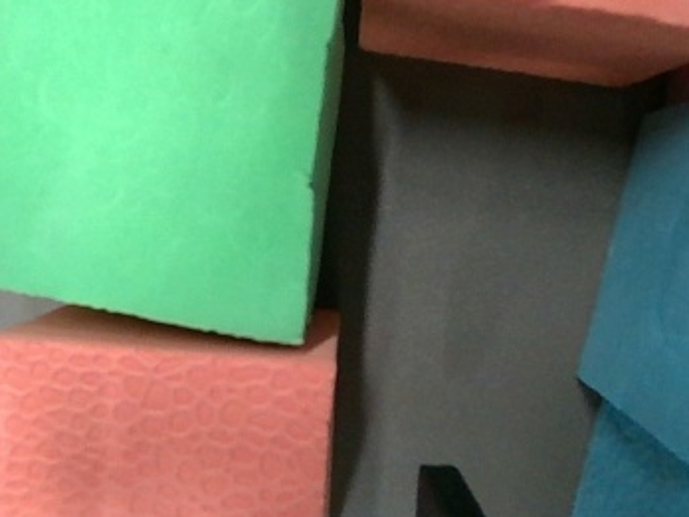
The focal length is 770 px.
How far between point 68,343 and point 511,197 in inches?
4.10

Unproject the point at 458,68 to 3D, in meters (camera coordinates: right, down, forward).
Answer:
(0.025, -0.043, 0.176)

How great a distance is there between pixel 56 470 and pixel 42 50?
6.8cm

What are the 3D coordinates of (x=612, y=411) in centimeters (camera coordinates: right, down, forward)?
(5.7, 3.2, 17.5)

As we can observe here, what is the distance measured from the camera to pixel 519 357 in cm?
18.2

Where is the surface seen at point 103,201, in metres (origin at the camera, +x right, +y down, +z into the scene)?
(-0.039, -0.009, 0.119)

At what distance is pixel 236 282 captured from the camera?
0.394 feet

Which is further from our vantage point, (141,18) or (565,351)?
(565,351)

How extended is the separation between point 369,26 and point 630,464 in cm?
9.9

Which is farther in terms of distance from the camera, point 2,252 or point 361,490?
point 361,490

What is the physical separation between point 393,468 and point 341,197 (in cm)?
6.4

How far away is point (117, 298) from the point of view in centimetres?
12.0

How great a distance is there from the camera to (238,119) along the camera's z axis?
0.118m

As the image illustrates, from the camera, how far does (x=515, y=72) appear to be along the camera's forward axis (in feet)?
0.577

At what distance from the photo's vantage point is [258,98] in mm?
118

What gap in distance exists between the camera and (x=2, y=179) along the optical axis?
119 mm

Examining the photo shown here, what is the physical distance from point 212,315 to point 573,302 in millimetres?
94

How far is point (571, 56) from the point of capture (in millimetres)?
153

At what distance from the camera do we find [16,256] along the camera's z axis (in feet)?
0.394

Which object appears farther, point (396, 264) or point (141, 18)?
point (396, 264)

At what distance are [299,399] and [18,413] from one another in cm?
4.6
